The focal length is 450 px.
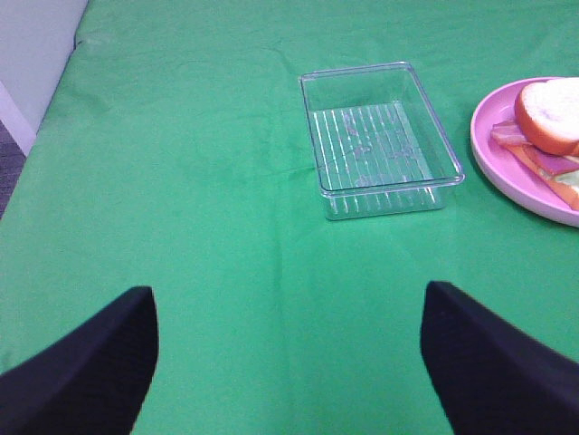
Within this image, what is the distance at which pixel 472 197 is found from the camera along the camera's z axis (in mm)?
455

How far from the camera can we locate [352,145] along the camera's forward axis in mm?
513

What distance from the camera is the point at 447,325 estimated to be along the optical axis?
0.342 ft

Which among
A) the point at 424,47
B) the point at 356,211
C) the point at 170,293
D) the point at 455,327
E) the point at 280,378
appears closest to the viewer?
the point at 455,327

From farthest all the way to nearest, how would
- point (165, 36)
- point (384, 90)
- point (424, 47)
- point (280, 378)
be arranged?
point (165, 36) → point (424, 47) → point (384, 90) → point (280, 378)

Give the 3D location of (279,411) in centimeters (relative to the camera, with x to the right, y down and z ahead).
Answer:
(-0.6, 15.8, 33.3)

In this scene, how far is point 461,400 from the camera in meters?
0.099

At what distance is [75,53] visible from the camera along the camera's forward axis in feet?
2.222

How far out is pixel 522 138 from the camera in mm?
463

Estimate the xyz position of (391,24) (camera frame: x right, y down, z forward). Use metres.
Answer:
(0.156, -0.261, 0.680)

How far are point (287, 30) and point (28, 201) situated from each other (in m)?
0.431

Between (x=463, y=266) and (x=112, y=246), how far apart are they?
1.089ft

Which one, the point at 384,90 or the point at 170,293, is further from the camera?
the point at 384,90

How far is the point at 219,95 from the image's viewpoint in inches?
23.20

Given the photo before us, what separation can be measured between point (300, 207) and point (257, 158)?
8.9cm

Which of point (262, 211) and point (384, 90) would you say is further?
point (384, 90)

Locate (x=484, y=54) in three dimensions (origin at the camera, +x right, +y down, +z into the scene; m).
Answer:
(0.268, -0.194, 0.615)

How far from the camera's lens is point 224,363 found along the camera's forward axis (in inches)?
14.10

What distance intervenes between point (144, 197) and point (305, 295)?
209mm

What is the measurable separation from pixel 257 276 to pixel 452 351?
12.39 inches

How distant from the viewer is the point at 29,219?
1.534ft

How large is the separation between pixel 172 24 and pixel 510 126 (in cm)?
52.6

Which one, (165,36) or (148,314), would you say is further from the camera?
(165,36)
